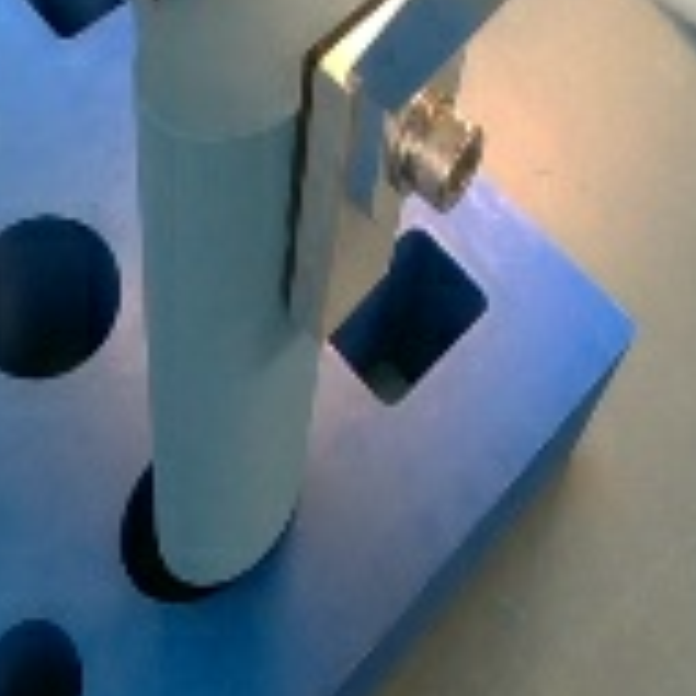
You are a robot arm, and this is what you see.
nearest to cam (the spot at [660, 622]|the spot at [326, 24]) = spot at [326, 24]
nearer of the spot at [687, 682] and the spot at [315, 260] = spot at [315, 260]
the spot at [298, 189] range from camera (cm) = 12.7
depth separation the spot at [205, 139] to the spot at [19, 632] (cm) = 7.1
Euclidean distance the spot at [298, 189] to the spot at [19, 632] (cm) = 11.1
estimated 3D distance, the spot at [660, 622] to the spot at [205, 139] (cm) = 20.5
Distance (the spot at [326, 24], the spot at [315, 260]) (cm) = 2.6
